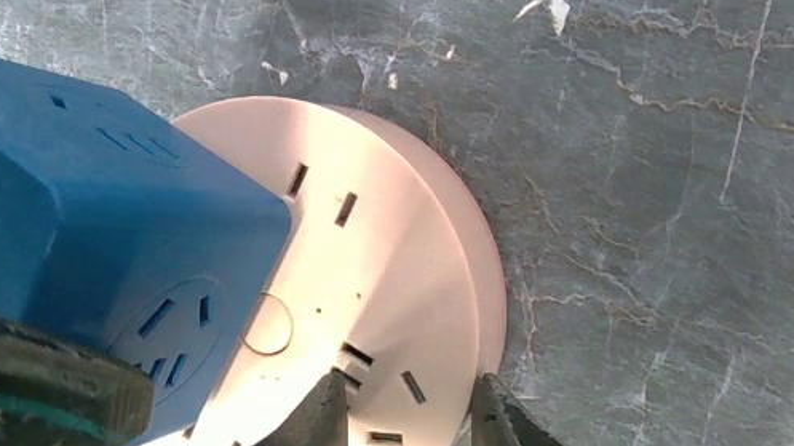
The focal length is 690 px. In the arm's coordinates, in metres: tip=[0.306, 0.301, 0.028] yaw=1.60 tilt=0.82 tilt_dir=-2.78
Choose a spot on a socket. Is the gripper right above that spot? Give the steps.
Socket: pixel (385, 275)
Going straight down, the gripper lands at: (412, 386)
Gap right in the picture ≈ -0.004 m
Gap up in the picture ≈ 0.024 m
Picture right, in the arm's axes = (cos(yaw), sin(yaw)) = (cos(1.60), sin(1.60)) = (-0.029, 1.000)
Picture up, in the arm's axes = (-sin(yaw), cos(yaw)) = (-1.000, -0.029)
Move = gap right · picture right + gap up · picture up = -0.004 · (-0.029, 1.000) + 0.024 · (-1.000, -0.029) = (-0.024, -0.005) m
Goal = tip + move = (0.306, 0.301) + (-0.024, -0.005) = (0.282, 0.296) m
Distance to move = √((-0.024)² + (-0.005)²) = 0.025 m
Lined up (within 0.02 m)? 0.025 ≥ 0.02, so no
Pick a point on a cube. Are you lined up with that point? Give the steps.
Cube: pixel (18, 195)
Going straight down, the gripper lands at: (412, 386)
Gap right in the picture ≈ -0.033 m
Gap up in the picture ≈ 0.039 m
Picture right, in the arm's axes = (cos(yaw), sin(yaw)) = (cos(1.60), sin(1.60)) = (-0.029, 1.000)
Picture up, in the arm's axes = (-sin(yaw), cos(yaw)) = (-1.000, -0.029)
Move = gap right · picture right + gap up · picture up = -0.033 · (-0.029, 1.000) + 0.039 · (-1.000, -0.029) = (-0.038, -0.034) m
Goal = tip + move = (0.306, 0.301) + (-0.038, -0.034) = (0.268, 0.267) m
Distance to move = √((-0.038)² + (-0.034)²) = 0.051 m
Lined up (within 0.02 m)? 0.051 ≥ 0.02, so no
